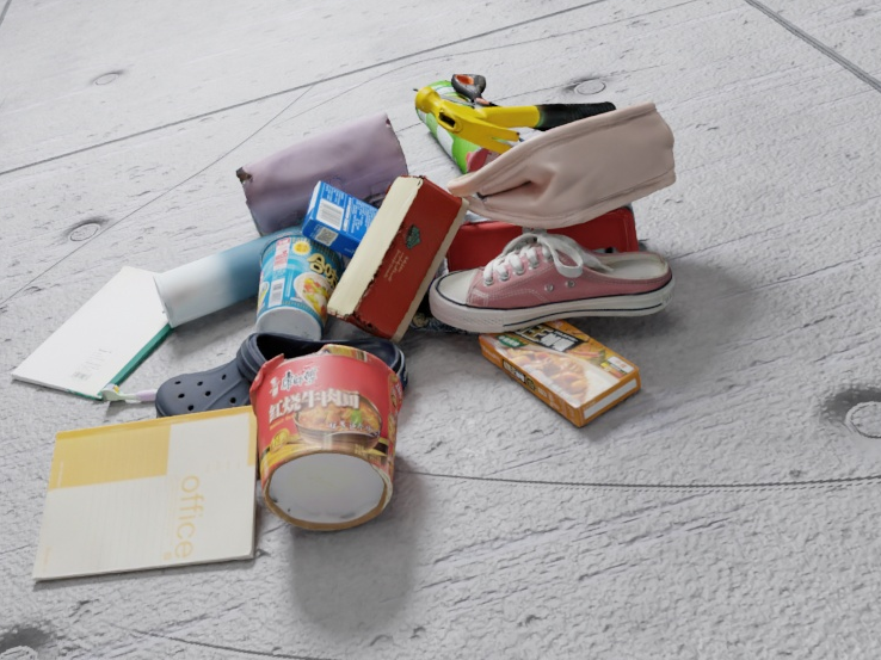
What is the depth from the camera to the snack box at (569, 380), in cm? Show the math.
Edges: (481, 334), (595, 418)
Actual size across the view ≈ 13.4 cm
Size in pixels = √((595 − 481)² + (418 − 334)²) = 142 px
Focal length ≈ 1100 px
Depth = focal length × actual size / size in pixels = 1100 × 13.4 / 142 = 103.8 cm
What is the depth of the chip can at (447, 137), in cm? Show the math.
Edges: (430, 84), (492, 158)
Actual size across the view ≈ 12.7 cm
Size in pixels = √((492 − 430)² + (158 − 84)²) = 97 px
Depth = focal length × actual size / size in pixels = 1100 × 12.7 / 97 = 144.0 cm
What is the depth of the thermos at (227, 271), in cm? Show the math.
Edges: (156, 287), (300, 234)
Actual size across the view ≈ 17.9 cm
Size in pixels = √((300 − 156)² + (287 − 234)²) = 153 px
Depth = focal length × actual size / size in pixels = 1100 × 17.9 / 153 = 128.7 cm
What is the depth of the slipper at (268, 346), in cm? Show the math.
Edges: (156, 389), (405, 359)
Actual size across the view ≈ 24.2 cm
Size in pixels = √((405 − 156)² + (389 − 359)²) = 251 px
Depth = focal length × actual size / size in pixels = 1100 × 24.2 / 251 = 106.1 cm
